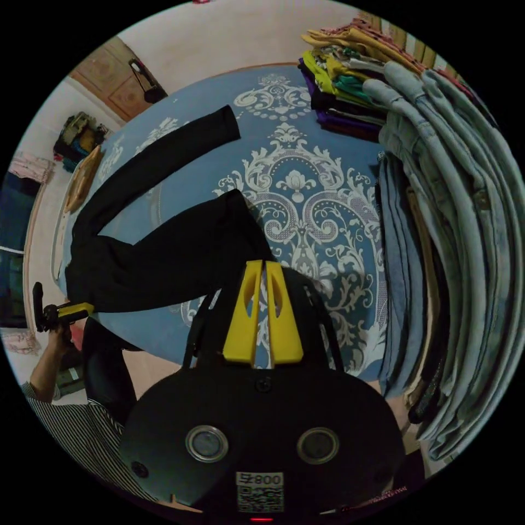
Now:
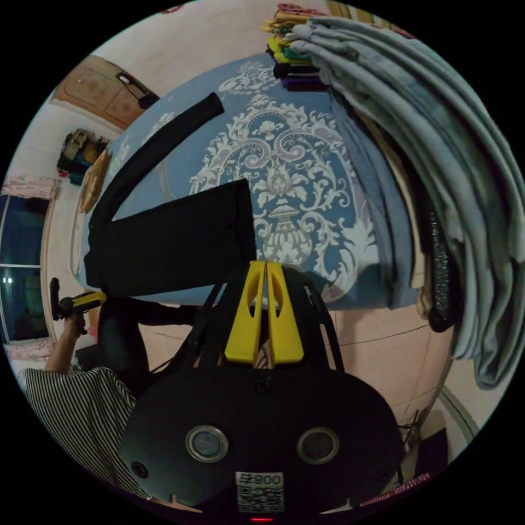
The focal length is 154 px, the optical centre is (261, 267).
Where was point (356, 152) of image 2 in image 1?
[397, 255]
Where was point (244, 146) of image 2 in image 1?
[265, 203]
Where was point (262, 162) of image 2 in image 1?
[286, 234]
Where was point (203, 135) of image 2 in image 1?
[211, 167]
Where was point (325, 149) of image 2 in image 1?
[360, 231]
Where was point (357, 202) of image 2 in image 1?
[379, 302]
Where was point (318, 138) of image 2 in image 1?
[353, 213]
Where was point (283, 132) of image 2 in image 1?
[314, 194]
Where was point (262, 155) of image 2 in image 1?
[287, 224]
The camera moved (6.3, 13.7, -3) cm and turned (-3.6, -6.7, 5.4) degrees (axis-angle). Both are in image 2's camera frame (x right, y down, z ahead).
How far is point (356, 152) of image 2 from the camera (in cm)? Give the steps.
Same point in image 1: (397, 255)
Lens distortion: too large to triangulate
Depth ≈ 17.7 cm
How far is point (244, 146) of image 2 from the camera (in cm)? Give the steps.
Same point in image 1: (265, 203)
Lens distortion: too large to triangulate
Depth ≈ 28.0 cm
